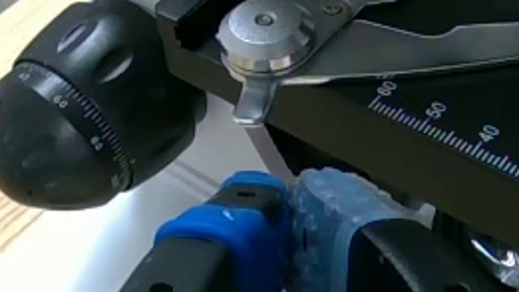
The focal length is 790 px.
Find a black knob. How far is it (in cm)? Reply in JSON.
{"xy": [78, 106], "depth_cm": 20.8}
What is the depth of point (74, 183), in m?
0.214
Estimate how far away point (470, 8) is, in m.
0.149
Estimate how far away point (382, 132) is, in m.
0.138
